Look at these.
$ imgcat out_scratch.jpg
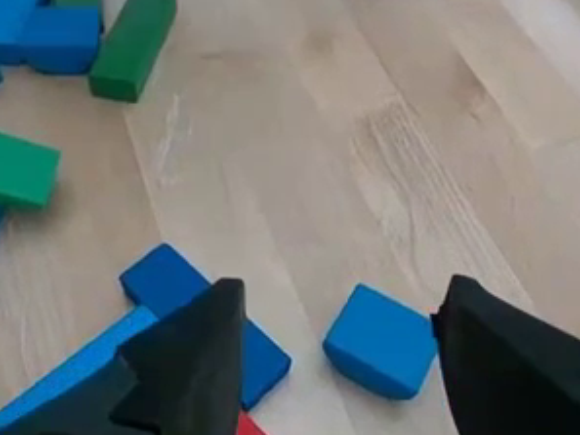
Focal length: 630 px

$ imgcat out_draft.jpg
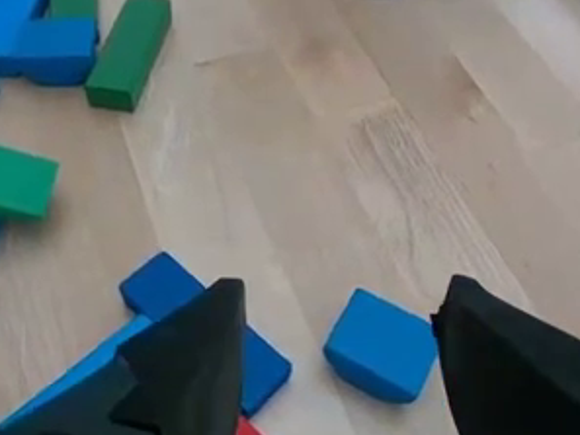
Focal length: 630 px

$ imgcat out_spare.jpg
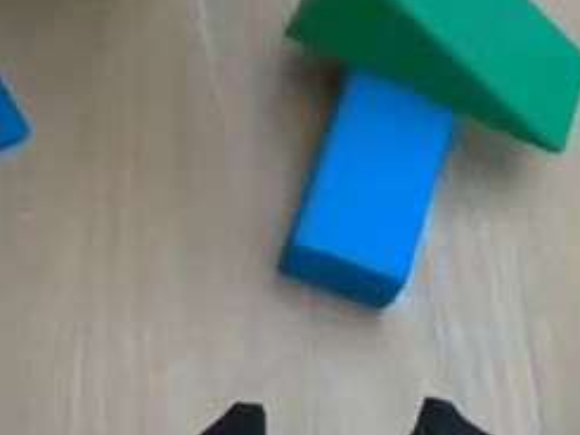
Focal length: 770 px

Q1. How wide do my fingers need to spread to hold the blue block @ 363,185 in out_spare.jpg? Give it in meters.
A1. approximately 0.025 m

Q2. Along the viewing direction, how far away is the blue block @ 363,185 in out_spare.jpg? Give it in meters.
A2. approximately 0.153 m

